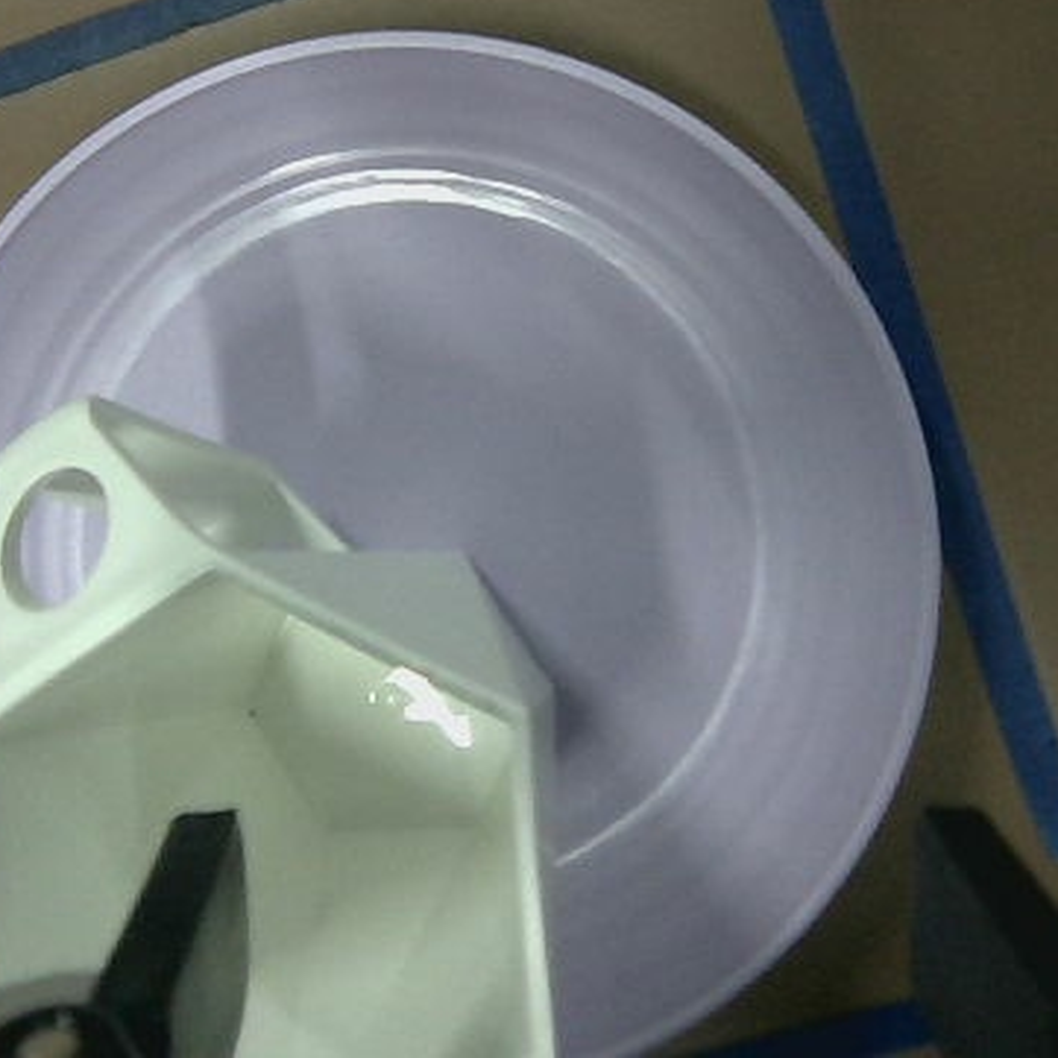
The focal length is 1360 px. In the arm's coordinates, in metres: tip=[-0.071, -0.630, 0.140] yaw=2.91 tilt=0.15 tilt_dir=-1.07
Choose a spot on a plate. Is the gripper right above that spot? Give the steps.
Plate: at (517, 317)
Spot straight below the gripper: (603, 629)
Offset right in the picture ≈ -0.018 m
Offset up in the picture ≈ 0.068 m
Picture right, in the arm's axes = (cos(yaw), sin(yaw)) = (cos(2.91), sin(2.91)) = (-0.973, 0.230)
Picture up, in the arm's axes = (-sin(yaw), cos(yaw)) = (-0.230, -0.973)
Move = offset right × picture right + offset up × picture up = -0.018 × (-0.973, 0.230) + 0.068 × (-0.230, -0.973) = (0.002, -0.070) m
Target = tip + move = (-0.071, -0.630) + (0.002, -0.070) = (-0.069, -0.700) m
Length of the move = √(0.002² + (-0.070)²) = 0.070 m
Lined up (within 0.02 m)? 0.070 ≥ 0.02, so no
